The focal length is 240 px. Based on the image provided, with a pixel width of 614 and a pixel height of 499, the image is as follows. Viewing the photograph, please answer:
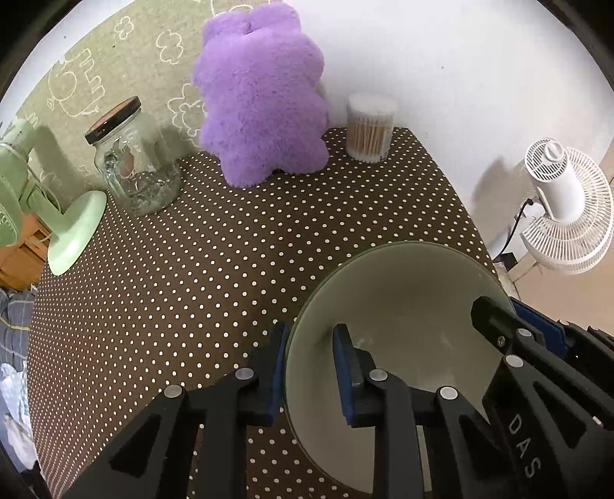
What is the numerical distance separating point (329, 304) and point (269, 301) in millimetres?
85

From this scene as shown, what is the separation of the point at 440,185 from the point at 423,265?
18.3cm

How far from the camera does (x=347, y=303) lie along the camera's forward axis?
0.384 ft

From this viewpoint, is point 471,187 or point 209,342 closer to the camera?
point 209,342

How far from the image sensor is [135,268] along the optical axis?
0.688 feet

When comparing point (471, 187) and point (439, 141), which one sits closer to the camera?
point (439, 141)

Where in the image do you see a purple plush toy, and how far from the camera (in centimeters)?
(261, 100), 17.2 centimeters

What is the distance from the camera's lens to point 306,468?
122mm

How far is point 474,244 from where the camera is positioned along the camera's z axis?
199 mm

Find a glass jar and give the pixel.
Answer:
(134,165)

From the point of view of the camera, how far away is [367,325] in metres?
0.13

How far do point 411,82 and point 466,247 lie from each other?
25.7 cm

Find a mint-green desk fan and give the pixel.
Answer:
(58, 227)

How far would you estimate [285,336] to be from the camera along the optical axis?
104 mm

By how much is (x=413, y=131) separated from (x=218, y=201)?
331 mm

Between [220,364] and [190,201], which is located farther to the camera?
[190,201]

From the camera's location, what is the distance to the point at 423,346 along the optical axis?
0.13 meters

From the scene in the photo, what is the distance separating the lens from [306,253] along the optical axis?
20.4 centimetres

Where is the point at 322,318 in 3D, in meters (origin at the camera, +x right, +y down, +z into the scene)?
(0.006, 0.024, 0.109)

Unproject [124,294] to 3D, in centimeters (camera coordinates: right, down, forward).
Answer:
(-19.8, 2.9, 19.5)
